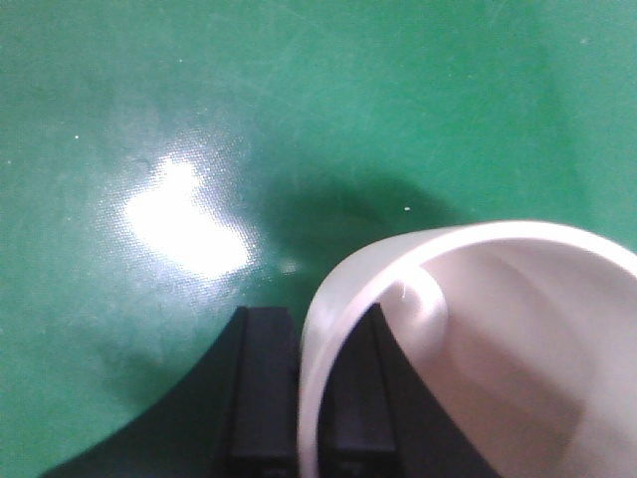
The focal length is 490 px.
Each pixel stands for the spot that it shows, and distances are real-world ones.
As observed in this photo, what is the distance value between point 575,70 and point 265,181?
132mm

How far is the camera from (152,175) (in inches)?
7.28

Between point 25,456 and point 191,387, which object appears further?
point 25,456

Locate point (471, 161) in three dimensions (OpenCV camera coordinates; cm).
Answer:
(6.5, -2.2, 19.5)

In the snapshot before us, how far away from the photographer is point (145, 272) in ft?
0.604

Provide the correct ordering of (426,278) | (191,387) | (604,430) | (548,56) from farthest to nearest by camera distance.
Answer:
(548,56)
(426,278)
(604,430)
(191,387)

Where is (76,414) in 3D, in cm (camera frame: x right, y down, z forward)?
(-8.5, 7.3, 18.3)

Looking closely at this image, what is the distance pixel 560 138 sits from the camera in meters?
0.198

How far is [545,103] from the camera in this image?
19.7cm

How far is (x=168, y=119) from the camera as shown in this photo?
0.610 ft

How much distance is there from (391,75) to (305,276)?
0.085m

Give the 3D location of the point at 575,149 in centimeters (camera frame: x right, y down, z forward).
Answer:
(10.7, -2.7, 19.8)

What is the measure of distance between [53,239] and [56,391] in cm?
5.6

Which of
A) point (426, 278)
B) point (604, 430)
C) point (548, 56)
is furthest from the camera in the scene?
point (548, 56)

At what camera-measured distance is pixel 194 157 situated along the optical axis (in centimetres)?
18.6

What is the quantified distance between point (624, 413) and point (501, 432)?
0.035 m

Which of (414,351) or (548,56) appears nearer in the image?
(414,351)

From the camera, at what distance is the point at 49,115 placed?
18.2 cm

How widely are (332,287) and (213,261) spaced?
84mm

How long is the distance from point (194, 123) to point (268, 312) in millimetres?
100

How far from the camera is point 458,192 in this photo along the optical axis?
0.193m

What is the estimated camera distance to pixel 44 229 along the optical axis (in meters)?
0.181

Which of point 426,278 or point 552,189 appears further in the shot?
point 552,189
